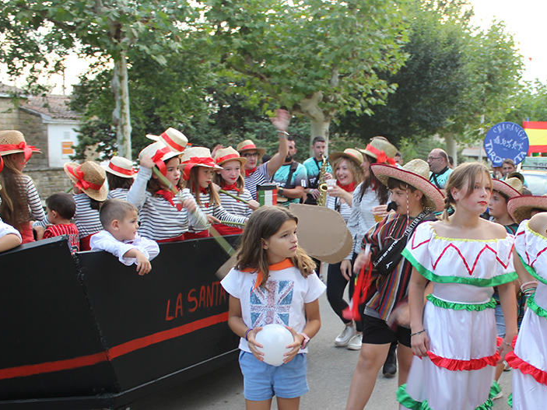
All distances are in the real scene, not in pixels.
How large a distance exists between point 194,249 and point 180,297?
32cm

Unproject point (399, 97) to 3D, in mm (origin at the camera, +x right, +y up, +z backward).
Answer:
(4650, 3960, -20684)

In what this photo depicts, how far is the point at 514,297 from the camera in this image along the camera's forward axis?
2.90 meters

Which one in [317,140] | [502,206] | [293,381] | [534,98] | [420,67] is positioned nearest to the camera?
[293,381]

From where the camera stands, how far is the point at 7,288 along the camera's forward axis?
2878mm

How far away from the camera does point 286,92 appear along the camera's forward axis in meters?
13.1

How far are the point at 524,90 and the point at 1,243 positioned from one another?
31.8 m

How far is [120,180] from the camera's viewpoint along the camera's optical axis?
5169 mm

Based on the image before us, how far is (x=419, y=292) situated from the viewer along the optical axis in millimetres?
2958

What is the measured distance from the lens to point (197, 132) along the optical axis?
19.4m

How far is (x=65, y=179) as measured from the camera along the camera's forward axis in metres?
21.1

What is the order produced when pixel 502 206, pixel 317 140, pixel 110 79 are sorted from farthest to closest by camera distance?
pixel 110 79 > pixel 317 140 > pixel 502 206

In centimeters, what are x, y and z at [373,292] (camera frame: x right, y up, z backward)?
(62, -54, -346)

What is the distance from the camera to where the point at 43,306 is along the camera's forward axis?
2893 mm

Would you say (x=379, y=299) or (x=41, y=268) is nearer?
(x=41, y=268)

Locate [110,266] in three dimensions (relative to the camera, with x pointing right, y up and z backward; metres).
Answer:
(-0.87, -0.33, -3.01)

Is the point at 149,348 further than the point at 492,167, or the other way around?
the point at 492,167

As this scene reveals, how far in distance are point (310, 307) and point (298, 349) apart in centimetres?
26

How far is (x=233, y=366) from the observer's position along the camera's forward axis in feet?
15.3

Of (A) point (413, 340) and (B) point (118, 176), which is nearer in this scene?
(A) point (413, 340)

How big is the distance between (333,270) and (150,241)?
2061 mm

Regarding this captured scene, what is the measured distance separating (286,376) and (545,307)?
1.27m

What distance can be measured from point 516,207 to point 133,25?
6.62m
